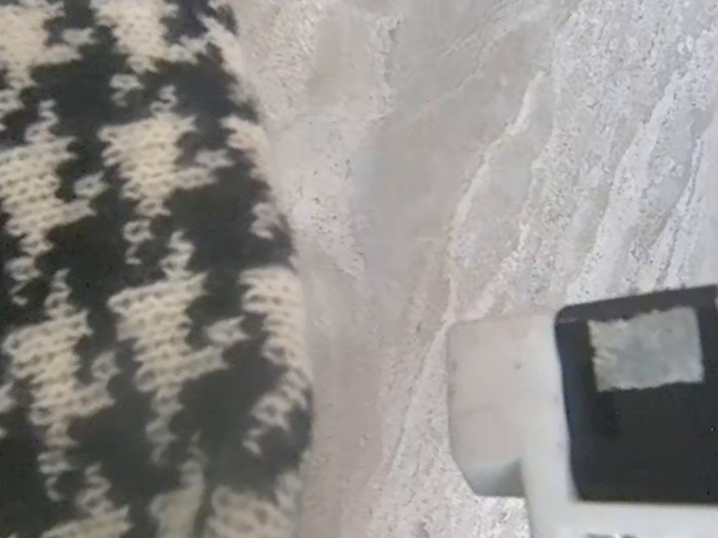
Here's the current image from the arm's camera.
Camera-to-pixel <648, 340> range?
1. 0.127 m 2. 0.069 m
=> 1
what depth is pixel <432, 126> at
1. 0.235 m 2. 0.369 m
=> 1
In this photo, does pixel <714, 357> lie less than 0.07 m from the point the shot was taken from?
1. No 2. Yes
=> 1
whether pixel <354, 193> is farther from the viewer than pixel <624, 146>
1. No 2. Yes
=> 1
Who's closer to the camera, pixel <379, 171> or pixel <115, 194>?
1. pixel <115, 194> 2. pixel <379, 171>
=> 1
